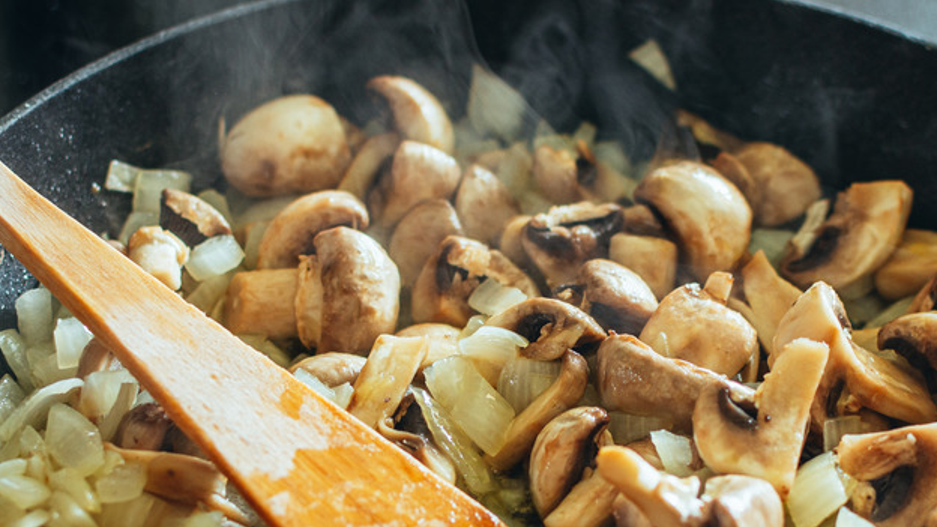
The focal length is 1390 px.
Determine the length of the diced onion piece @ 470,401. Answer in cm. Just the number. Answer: 2.2
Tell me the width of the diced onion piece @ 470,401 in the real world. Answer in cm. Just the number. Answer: 1.1
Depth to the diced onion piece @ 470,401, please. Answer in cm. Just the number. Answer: 31.1
